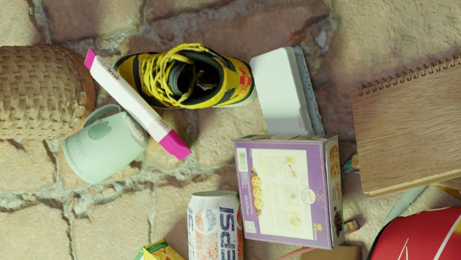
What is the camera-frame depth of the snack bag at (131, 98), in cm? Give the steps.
Edges: (86, 56), (186, 157)
True span across the view ≈ 20.4 cm
Span in the image = √((186 - 86)² + (157 - 56)²) = 142 px
Focal length ≈ 600 px
Distance from the camera = focal length × true span / span in the image = 600 × 20.4 / 142 = 86.2 cm
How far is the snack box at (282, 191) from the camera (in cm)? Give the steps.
Edges: (288, 135), (288, 244)
True span across the view ≈ 14.5 cm
Span in the image = 244 - 135 = 109 px
Distance from the camera = focal length × true span / span in the image = 600 × 14.5 / 109 = 79.8 cm
